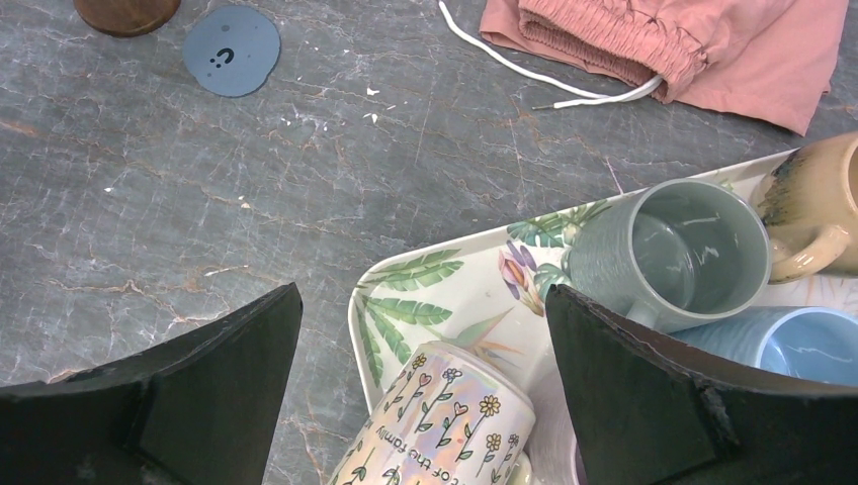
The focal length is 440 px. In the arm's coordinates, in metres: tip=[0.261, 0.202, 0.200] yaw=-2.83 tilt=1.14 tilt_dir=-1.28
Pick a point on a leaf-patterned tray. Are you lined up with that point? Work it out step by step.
Leaf-patterned tray: pixel (454, 292)
Where the gripper would land, going straight down: (412, 327)
Error right in the picture ≈ 0.033 m
Error up in the picture ≈ 0.026 m
Picture right, in the arm's axes = (cos(yaw), sin(yaw)) = (cos(-2.83), sin(-2.83)) = (-0.952, -0.307)
Picture up, in the arm's axes = (-sin(yaw), cos(yaw)) = (0.307, -0.952)
Move = error right * picture right + error up * picture up = 0.033 * (-0.952, -0.307) + 0.026 * (0.307, -0.952) = (-0.023, -0.035) m
Target = tip + move = (0.261, 0.202) + (-0.023, -0.035) = (0.238, 0.167) m
Distance to move = sqrt((-0.023)^2 + (-0.035)^2) = 0.042 m
Lined up (within 0.02 m)? 0.042 >= 0.02, so no
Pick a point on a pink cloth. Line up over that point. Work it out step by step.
Pink cloth: pixel (740, 53)
Where the gripper would land, going straight down: (412, 327)
Error right in the picture ≈ 0.279 m
Error up in the picture ≈ 0.231 m
Picture right, in the arm's axes = (cos(yaw), sin(yaw)) = (cos(-2.83), sin(-2.83)) = (-0.952, -0.307)
Picture up, in the arm's axes = (-sin(yaw), cos(yaw)) = (0.307, -0.952)
Move = error right * picture right + error up * picture up = 0.279 * (-0.952, -0.307) + 0.231 * (0.307, -0.952) = (-0.195, -0.306) m
Target = tip + move = (0.261, 0.202) + (-0.195, -0.306) = (0.066, -0.104) m
Distance to move = sqrt((-0.195)^2 + (-0.306)^2) = 0.363 m
Lined up before the move (within 0.02 m)? 0.363 >= 0.02, so no
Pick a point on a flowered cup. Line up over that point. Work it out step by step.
Flowered cup: pixel (445, 431)
Where the gripper would land, going straight down: (412, 327)
Error right in the picture ≈ 0.016 m
Error up in the picture ≈ -0.060 m
Picture right, in the arm's axes = (cos(yaw), sin(yaw)) = (cos(-2.83), sin(-2.83)) = (-0.952, -0.307)
Picture up, in the arm's axes = (-sin(yaw), cos(yaw)) = (0.307, -0.952)
Move = error right * picture right + error up * picture up = 0.016 * (-0.952, -0.307) + (-0.060) * (0.307, -0.952) = (-0.034, 0.052) m
Target = tip + move = (0.261, 0.202) + (-0.034, 0.052) = (0.227, 0.254) m
Distance to move = sqrt((-0.034)^2 + 0.052^2) = 0.062 m
Lined up before the move (within 0.02 m)? 0.062 >= 0.02, so no
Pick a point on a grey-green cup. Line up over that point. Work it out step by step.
Grey-green cup: pixel (669, 260)
Where the gripper would land, going straight down: (412, 327)
Error right in the picture ≈ 0.198 m
Error up in the picture ≈ 0.050 m
Picture right, in the arm's axes = (cos(yaw), sin(yaw)) = (cos(-2.83), sin(-2.83)) = (-0.952, -0.307)
Picture up, in the arm's axes = (-sin(yaw), cos(yaw)) = (0.307, -0.952)
Move = error right * picture right + error up * picture up = 0.198 * (-0.952, -0.307) + 0.050 * (0.307, -0.952) = (-0.173, -0.108) m
Target = tip + move = (0.261, 0.202) + (-0.173, -0.108) = (0.088, 0.094) m
Distance to move = sqrt((-0.173)^2 + (-0.108)^2) = 0.204 m
Lined up before the move (within 0.02 m)? 0.204 >= 0.02, so no
